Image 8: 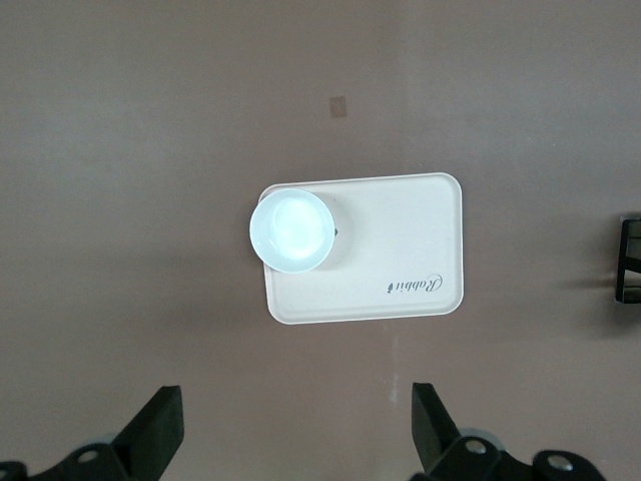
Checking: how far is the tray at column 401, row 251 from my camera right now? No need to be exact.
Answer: 598 millimeters
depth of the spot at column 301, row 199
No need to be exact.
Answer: 561 millimeters
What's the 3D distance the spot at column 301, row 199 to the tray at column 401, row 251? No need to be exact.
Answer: 175 millimeters
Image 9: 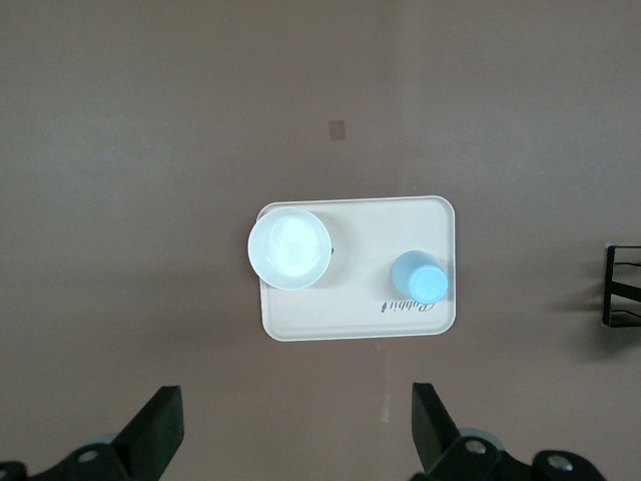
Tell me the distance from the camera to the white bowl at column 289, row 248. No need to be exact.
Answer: 591 millimeters
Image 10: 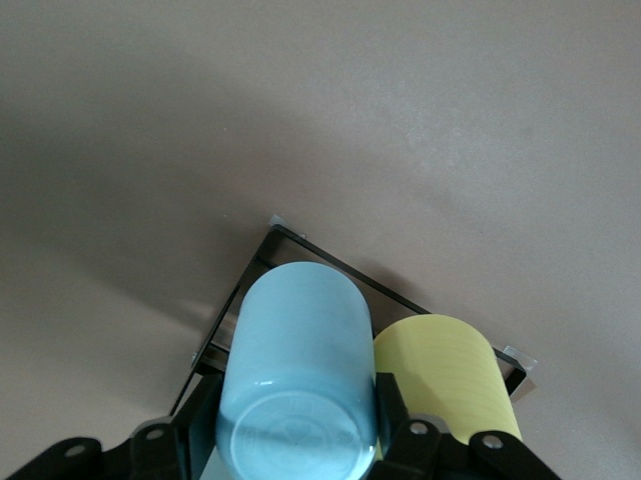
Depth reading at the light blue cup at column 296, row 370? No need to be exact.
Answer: 129 millimeters
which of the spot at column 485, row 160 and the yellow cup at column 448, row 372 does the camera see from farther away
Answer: the spot at column 485, row 160
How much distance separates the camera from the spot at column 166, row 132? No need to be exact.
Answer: 255 millimeters
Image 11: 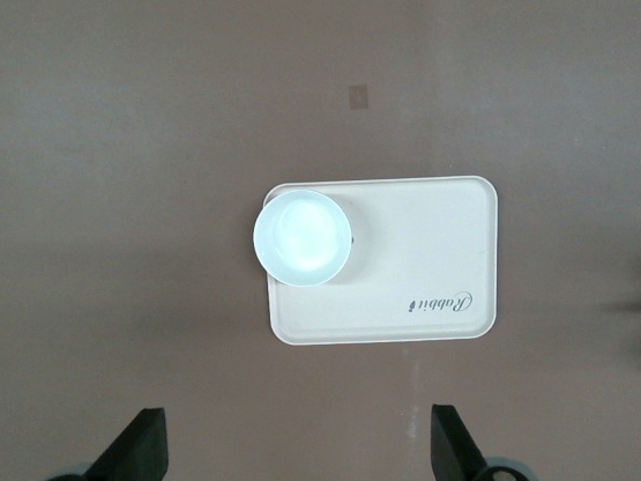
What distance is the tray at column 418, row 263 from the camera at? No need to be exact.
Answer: 597 millimeters
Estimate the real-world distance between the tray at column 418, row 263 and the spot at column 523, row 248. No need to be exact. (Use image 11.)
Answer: 142 millimeters
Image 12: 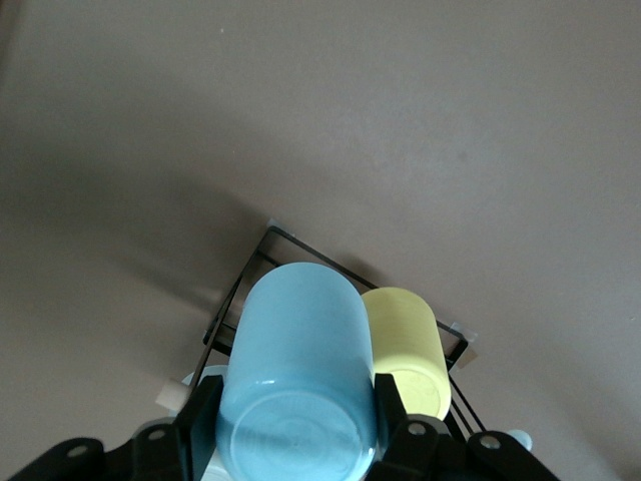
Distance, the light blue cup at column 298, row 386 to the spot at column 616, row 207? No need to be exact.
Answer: 388 millimeters
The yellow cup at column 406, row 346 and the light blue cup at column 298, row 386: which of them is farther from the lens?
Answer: the yellow cup
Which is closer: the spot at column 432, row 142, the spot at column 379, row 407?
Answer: the spot at column 379, row 407
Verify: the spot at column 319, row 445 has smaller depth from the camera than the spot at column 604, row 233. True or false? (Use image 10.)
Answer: true
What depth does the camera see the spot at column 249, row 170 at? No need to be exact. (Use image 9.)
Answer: 596 millimeters
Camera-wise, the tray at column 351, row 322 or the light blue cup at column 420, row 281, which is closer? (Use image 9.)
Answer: the light blue cup
